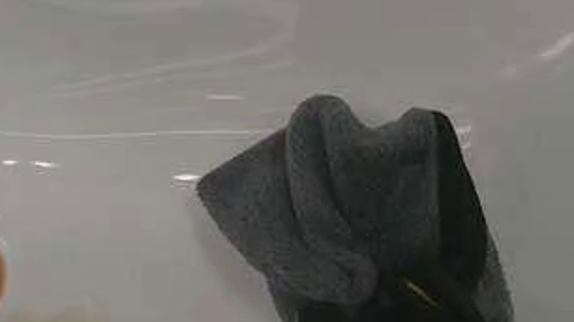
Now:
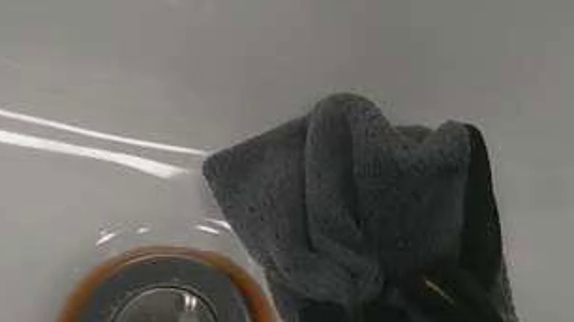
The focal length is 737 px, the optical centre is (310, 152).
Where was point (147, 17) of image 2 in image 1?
out of view
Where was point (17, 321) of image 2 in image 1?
out of view
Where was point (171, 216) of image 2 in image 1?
out of view
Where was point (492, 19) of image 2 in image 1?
out of view
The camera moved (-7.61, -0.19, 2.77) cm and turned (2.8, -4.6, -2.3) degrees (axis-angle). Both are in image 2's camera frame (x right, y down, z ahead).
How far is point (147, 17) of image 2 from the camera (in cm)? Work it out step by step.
Same point in image 1: out of view, so can't triangulate
Depth: about 22.1 cm
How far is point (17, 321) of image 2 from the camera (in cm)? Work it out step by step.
Same point in image 1: out of view, so can't triangulate
Depth: about 22.5 cm
